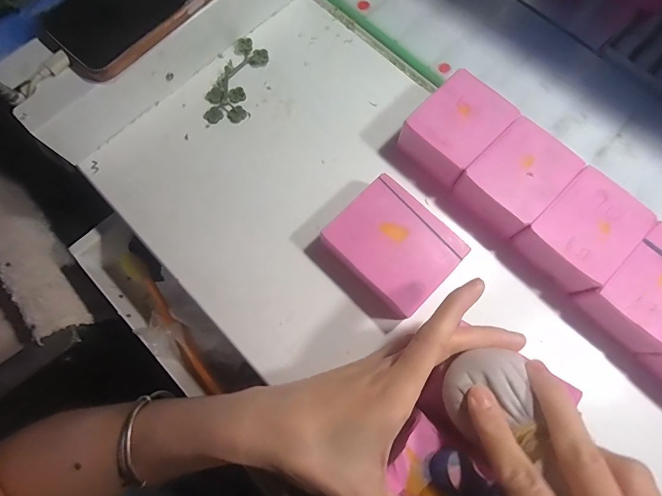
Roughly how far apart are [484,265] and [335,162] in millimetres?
139

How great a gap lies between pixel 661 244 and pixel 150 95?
38.5 centimetres

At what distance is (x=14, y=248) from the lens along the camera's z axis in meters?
0.344

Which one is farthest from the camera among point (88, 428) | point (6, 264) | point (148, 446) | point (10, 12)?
point (6, 264)

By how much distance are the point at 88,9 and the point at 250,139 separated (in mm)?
152

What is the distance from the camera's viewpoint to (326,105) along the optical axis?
312 mm

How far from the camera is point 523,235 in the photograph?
255 millimetres

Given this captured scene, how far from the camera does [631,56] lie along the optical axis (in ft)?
1.065

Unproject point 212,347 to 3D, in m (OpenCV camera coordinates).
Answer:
(-0.105, 0.088, 0.327)

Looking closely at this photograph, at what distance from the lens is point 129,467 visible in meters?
0.214

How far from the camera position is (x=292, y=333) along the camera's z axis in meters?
0.258

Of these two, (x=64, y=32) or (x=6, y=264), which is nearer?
(x=64, y=32)

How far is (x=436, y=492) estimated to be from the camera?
0.194 meters

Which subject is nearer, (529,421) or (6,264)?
(529,421)

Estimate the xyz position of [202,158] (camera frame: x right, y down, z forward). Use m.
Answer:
(-0.104, -0.072, 0.299)

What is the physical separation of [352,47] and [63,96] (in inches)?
9.03

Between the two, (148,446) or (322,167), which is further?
(322,167)

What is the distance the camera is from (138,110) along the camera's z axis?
11.80 inches

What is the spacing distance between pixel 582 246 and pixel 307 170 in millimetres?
200

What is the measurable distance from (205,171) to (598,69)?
341mm

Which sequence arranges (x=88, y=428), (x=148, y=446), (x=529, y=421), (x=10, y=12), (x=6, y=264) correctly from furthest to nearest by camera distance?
(x=6, y=264) > (x=10, y=12) > (x=88, y=428) > (x=148, y=446) > (x=529, y=421)

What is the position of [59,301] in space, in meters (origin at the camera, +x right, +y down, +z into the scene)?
(-0.245, 0.048, 0.333)

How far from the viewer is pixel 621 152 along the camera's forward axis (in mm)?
288
